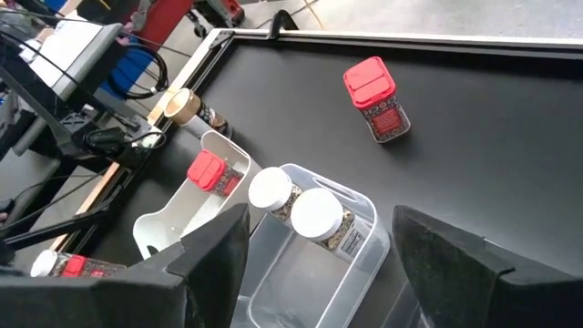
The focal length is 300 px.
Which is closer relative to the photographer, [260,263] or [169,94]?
[260,263]

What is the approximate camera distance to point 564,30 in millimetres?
1157

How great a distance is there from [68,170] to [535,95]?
1.125 meters

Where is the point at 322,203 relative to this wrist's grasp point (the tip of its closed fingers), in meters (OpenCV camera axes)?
(0.013, 0.014, 0.146)

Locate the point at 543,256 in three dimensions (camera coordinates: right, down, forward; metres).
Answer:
(0.209, 0.077, 0.245)

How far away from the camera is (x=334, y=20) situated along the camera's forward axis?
203.4 centimetres

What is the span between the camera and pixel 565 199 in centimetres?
25.5

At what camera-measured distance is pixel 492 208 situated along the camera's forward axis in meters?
0.282

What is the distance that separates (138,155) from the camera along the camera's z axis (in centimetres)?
66.0

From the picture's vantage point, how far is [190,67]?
76.7 cm

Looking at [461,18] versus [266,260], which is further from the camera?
[461,18]

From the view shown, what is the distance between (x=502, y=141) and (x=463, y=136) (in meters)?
0.038

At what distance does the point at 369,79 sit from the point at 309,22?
2.064 meters

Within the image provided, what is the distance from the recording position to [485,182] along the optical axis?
0.970ft

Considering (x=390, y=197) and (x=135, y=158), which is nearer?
(x=390, y=197)

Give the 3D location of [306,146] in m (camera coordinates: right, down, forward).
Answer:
(0.018, -0.030, 0.451)

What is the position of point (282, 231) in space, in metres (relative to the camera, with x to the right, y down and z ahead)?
(-0.016, 0.085, 0.379)

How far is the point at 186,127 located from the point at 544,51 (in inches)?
19.44

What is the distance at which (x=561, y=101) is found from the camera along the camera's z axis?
0.957ft

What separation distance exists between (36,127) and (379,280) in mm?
989

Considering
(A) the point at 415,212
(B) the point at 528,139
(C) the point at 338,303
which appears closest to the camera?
(A) the point at 415,212

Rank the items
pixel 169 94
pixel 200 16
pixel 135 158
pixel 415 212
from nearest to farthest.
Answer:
pixel 415 212 < pixel 135 158 < pixel 169 94 < pixel 200 16

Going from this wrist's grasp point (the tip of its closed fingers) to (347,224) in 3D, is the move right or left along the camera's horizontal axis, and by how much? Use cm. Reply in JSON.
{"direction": "right", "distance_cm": 3.6}

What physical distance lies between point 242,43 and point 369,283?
613 mm

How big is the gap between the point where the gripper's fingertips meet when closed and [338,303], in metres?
0.181

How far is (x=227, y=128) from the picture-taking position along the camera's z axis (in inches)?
21.63

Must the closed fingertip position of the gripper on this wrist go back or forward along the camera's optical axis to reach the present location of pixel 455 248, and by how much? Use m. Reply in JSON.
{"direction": "back", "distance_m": 0.039}
